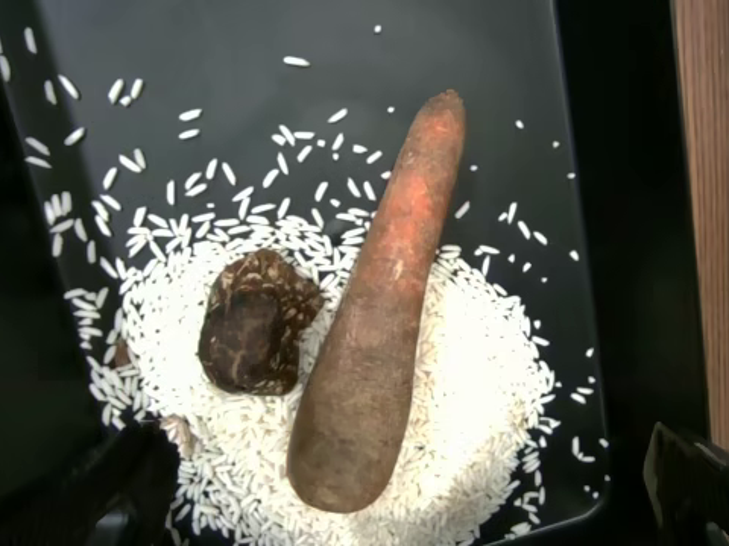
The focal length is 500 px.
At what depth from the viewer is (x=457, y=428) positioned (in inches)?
6.57

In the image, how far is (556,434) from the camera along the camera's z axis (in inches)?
6.75

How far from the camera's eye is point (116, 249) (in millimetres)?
152

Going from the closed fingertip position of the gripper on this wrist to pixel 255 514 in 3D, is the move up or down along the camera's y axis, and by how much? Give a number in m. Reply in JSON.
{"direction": "down", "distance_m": 0.045}

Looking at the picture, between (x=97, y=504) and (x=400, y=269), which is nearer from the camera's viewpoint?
(x=97, y=504)

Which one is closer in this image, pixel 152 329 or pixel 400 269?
pixel 400 269

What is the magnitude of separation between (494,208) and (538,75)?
0.046 m

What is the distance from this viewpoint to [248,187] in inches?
6.00

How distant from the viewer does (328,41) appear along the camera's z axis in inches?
5.90

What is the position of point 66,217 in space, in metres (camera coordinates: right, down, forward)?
(-0.085, -0.016, 0.150)

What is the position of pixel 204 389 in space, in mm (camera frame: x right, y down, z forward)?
(-49, 36, 158)

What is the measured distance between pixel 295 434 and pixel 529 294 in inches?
3.48

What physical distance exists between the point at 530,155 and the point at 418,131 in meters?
0.043

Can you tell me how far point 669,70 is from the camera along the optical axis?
120 millimetres

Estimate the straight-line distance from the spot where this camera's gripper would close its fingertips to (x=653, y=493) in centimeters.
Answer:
4.8

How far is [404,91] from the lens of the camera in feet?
0.503

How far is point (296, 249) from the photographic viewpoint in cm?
15.5

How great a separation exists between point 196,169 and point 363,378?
80 millimetres

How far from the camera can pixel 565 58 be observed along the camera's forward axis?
0.155 meters

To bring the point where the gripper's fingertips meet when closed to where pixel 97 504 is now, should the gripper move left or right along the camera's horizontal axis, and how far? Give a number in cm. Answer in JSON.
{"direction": "left", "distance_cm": 4.8}

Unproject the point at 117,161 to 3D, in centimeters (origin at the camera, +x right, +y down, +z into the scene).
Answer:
(-7.1, -3.2, 14.9)

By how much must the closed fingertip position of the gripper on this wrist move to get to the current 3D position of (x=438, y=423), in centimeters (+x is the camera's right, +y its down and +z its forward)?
(1.7, 1.7, 7.1)

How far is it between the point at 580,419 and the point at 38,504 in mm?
161

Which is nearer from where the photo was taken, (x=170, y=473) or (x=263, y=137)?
(x=170, y=473)

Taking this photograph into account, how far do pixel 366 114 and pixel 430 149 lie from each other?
1.11 inches

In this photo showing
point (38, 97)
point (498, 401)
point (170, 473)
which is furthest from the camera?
point (498, 401)

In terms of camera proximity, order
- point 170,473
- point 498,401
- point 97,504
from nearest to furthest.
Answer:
point 97,504 → point 170,473 → point 498,401
